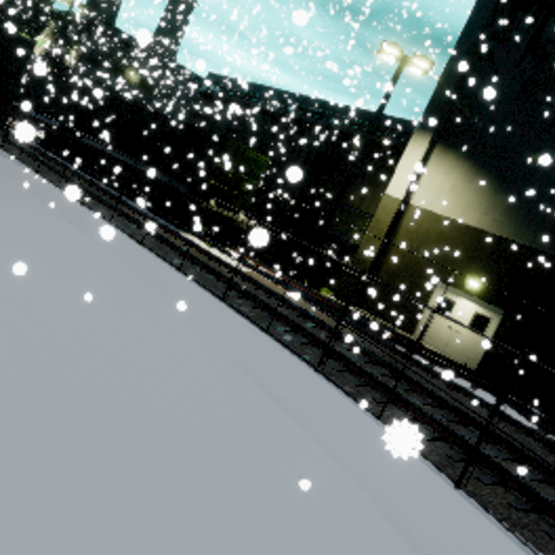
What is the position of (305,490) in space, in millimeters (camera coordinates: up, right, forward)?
(-1978, 237, 6352)

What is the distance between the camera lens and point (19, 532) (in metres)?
3.91

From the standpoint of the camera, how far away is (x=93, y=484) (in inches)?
190

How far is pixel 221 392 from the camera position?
846 cm

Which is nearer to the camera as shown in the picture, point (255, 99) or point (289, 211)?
point (289, 211)

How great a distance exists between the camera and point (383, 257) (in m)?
29.6

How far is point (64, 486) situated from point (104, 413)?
154 cm

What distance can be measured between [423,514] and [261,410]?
2238 mm

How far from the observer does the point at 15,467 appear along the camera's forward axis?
4.54 metres

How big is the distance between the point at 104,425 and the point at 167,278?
1009 centimetres

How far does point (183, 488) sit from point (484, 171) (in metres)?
24.4

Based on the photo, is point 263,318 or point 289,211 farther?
point 289,211

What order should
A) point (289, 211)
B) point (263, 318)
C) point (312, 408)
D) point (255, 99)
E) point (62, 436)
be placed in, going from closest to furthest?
point (62, 436) → point (312, 408) → point (263, 318) → point (289, 211) → point (255, 99)

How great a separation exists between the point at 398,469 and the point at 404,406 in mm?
3177

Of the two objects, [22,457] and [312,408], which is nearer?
[22,457]

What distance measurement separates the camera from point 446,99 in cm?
2874

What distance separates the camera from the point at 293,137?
37.6 meters

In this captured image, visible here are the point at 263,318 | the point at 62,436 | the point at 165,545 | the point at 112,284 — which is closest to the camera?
the point at 165,545

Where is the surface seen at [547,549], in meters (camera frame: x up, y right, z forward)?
(-3.45, 3.38, 8.97)

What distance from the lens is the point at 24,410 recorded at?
544 cm

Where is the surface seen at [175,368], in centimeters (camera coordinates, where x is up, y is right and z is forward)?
(-116, -132, 849)

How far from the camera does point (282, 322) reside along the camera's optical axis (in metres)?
15.6

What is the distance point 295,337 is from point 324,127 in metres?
32.9
